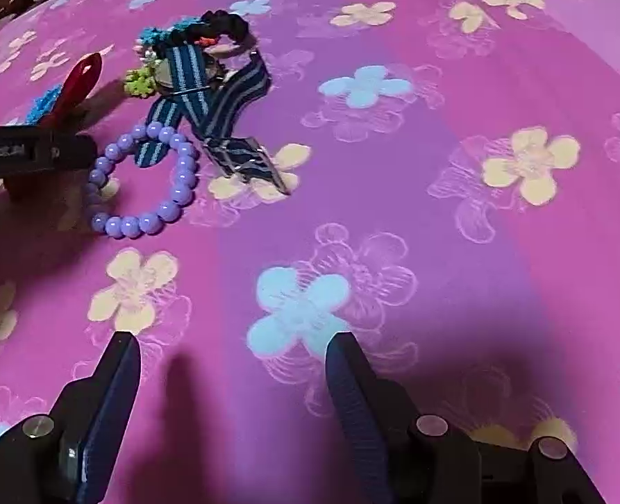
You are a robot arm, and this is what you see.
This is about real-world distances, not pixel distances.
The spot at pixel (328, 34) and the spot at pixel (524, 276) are 19 cm apart.
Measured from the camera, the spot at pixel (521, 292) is 13 cm away.
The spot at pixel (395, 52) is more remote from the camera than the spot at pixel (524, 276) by 8 cm.
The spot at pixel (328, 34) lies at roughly 24 cm from the camera.
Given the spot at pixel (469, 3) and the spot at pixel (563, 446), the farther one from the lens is the spot at pixel (469, 3).
